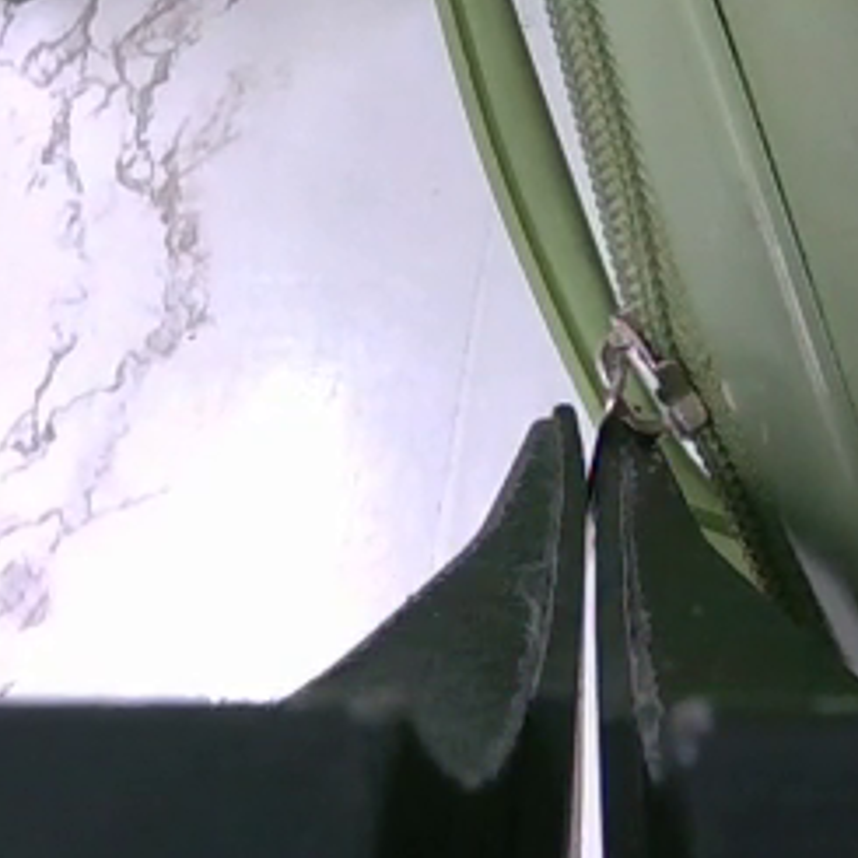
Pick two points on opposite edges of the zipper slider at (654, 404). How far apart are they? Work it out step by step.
True size ~ 1.3 cm
Opposite edges: (600, 350), (687, 437)
Size in pixels = sqrt((687 - 600)**2 + (437 - 350)**2) = 123 px
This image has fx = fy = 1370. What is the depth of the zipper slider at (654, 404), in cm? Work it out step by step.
Distance from the camera = focal length * true size / size in pixels = 1370 * 1.3 / 123 = 14.5 cm
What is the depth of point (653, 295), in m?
0.14
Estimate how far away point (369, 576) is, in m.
0.26
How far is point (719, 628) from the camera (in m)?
0.09
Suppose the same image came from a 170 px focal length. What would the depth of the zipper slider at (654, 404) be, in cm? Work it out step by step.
Distance from the camera = focal length * true size / size in pixels = 170 * 1.3 / 123 = 1.8 cm
